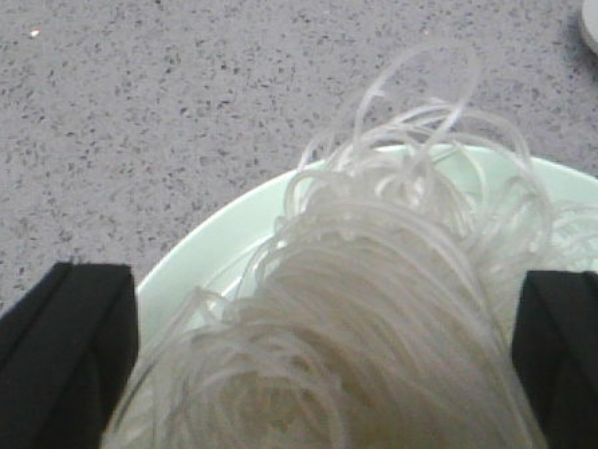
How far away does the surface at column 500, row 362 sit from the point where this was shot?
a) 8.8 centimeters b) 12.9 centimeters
b
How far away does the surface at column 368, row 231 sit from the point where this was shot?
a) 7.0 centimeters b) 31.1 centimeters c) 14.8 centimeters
c
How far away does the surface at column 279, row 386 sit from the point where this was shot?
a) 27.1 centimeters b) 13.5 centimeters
b
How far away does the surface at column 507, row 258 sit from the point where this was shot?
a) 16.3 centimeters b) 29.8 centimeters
a
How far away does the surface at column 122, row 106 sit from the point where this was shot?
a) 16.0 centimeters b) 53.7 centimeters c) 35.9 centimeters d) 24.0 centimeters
d
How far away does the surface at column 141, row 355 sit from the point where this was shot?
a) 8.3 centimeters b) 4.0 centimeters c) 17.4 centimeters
c
